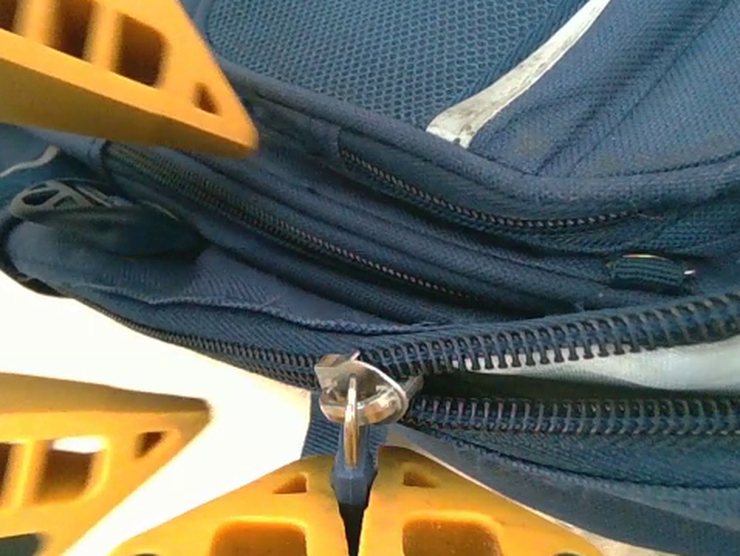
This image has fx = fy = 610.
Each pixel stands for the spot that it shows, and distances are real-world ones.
The distance separating the point at (211,200) and the point at (223,126) is roughly 27 millimeters.
The distance separating the point at (548,172) and the point at (474,154) is roughly 12 millimeters.
The distance separating the point at (657,426) and the point at (14,418) is roughly 99 millimeters.
From the lens, the point at (474,154) is about 101 millimeters away.
Behind the point at (548,172), at a greater camera distance, sits the point at (211,200), by 39 millimeters.
